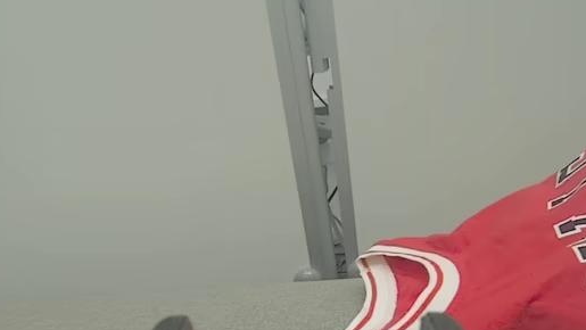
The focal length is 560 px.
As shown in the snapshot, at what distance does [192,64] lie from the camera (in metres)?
0.681

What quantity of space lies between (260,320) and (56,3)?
0.481 m

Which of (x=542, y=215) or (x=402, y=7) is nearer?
(x=542, y=215)

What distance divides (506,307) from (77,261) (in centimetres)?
66.2

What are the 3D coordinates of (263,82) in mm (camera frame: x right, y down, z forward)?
(-34, -95, 679)

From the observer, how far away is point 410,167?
0.697m

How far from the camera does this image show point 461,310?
0.288 meters

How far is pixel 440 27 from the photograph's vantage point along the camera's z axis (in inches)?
25.15

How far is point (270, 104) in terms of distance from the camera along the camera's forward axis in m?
0.686

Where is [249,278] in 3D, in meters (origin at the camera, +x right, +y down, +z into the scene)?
(-0.059, 0.156, 0.765)

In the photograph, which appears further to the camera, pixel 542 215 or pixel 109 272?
pixel 109 272

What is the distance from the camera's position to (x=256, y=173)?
0.716m

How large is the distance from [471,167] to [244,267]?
324mm

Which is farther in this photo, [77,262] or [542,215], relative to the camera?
[77,262]

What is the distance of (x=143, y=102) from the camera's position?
27.60 inches

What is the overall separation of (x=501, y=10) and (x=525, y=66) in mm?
67

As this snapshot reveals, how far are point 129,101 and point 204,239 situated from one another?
200mm

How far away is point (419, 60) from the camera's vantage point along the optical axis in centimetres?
65.4

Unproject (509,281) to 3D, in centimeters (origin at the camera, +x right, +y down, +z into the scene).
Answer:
(11.4, 6.1, 29.0)

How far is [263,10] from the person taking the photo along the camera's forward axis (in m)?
0.654

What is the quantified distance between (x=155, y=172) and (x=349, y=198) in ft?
0.824
